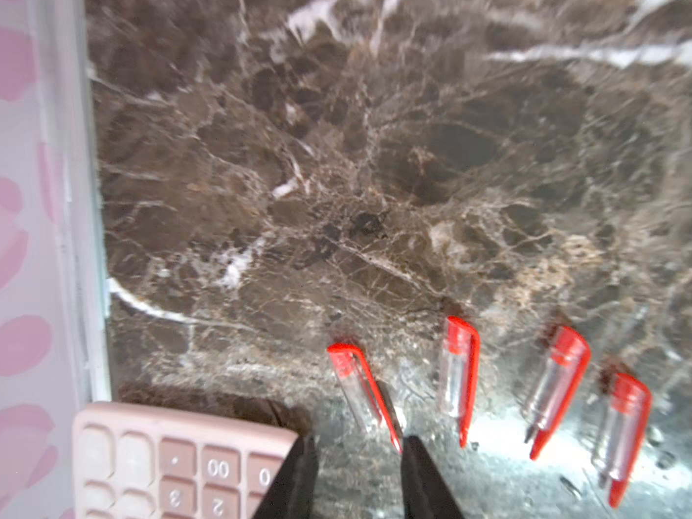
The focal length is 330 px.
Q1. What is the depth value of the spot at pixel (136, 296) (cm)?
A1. 15.4 centimetres

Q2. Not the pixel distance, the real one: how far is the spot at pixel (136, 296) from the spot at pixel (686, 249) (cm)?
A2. 21.5 centimetres

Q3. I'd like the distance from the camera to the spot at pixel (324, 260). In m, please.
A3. 0.132 metres

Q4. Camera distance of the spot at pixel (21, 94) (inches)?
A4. 7.4 inches

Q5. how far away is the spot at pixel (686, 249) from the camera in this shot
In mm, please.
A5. 104 millimetres

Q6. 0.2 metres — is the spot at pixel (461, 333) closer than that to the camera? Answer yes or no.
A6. yes

